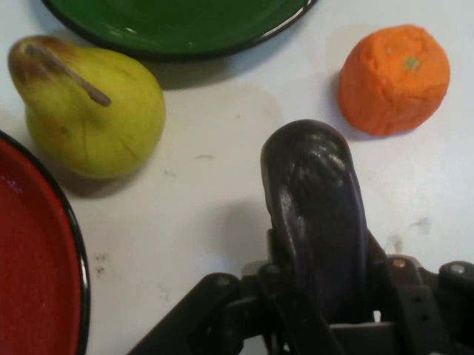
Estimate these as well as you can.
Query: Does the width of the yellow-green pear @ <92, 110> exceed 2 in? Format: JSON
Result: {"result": true}
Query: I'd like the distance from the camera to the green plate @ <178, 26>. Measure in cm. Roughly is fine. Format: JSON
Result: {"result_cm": 30}
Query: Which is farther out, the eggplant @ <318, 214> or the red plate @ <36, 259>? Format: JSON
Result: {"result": "red plate"}
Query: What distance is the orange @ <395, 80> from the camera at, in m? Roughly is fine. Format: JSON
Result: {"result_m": 0.25}
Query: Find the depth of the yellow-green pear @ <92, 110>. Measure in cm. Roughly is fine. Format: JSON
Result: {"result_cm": 22}
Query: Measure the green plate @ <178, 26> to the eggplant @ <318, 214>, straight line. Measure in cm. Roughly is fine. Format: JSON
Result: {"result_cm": 20}
